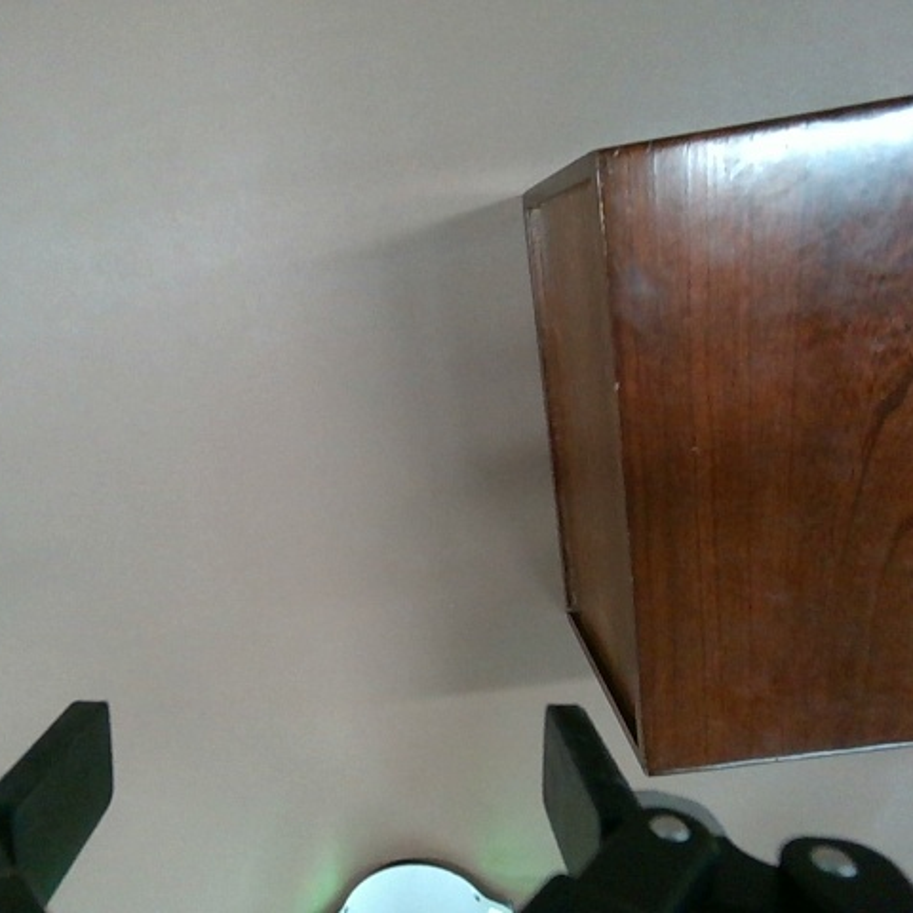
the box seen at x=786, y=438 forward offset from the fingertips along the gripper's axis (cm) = 21
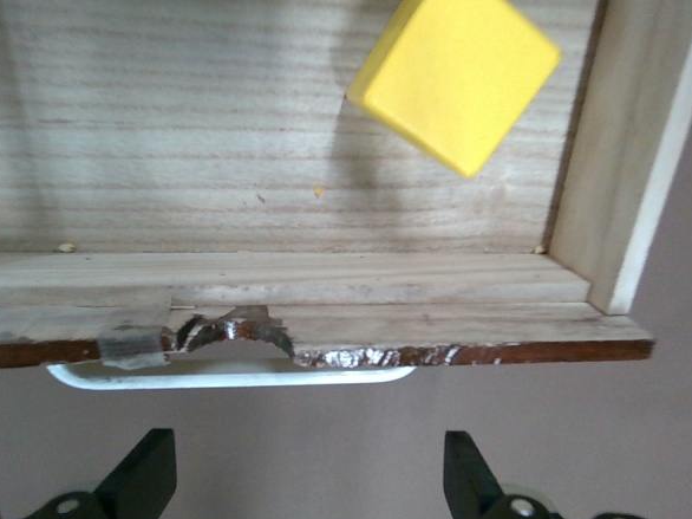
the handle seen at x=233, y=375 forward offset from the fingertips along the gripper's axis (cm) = 5
